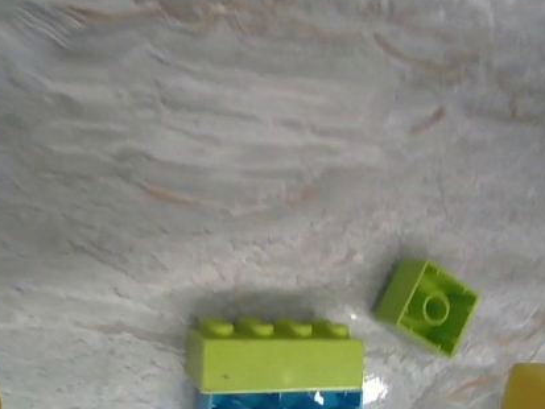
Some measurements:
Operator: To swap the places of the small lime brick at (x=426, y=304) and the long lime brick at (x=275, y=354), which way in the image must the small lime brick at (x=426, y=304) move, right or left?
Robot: Left
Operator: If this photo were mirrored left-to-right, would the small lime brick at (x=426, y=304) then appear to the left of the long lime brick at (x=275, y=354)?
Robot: Yes
